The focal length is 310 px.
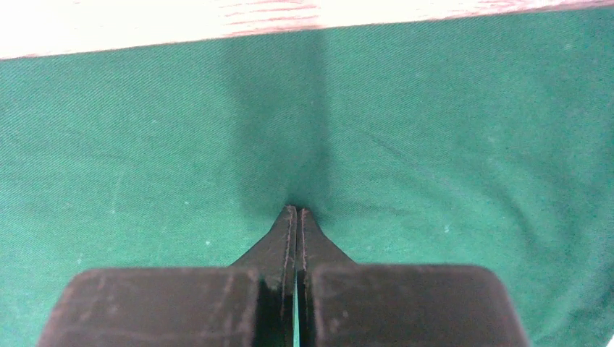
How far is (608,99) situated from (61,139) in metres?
0.224

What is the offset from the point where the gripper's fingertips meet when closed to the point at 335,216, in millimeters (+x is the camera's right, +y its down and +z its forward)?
(18, 1, 1)

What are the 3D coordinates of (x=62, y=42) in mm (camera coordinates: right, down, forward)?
(-85, -48, 109)

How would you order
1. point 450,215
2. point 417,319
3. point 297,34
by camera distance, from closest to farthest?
point 417,319
point 297,34
point 450,215

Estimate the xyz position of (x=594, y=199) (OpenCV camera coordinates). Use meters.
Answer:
(0.141, 0.011, 0.150)

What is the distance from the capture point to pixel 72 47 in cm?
11.0

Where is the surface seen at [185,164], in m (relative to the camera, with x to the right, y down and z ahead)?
(-0.050, -0.006, 0.134)

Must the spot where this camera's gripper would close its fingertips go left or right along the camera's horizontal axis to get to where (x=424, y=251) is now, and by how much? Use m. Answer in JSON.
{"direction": "right", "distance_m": 0.067}

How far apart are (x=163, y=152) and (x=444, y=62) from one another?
118mm

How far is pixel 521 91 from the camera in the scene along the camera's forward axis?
0.124 m

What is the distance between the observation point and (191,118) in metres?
0.124

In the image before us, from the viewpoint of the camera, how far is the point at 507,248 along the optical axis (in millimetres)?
163

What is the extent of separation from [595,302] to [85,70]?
11.14 inches

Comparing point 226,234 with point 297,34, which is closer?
point 297,34

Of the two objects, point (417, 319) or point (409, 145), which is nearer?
point (417, 319)

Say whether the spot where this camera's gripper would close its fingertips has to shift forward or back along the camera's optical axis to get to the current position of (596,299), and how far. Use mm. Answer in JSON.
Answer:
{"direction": "forward", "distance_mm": 31}

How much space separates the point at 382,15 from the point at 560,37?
2.68 inches

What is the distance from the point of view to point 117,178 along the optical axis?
136mm

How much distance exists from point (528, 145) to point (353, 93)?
0.270 ft

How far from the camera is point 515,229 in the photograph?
0.517 ft

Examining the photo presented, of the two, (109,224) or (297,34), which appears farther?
(109,224)

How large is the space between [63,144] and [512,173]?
7.69 inches

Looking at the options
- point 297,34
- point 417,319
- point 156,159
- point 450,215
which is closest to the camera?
point 417,319

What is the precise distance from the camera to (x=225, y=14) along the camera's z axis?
108 mm

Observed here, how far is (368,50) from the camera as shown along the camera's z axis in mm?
115

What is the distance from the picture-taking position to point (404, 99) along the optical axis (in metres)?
0.124

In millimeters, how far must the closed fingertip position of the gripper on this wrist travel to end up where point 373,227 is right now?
38
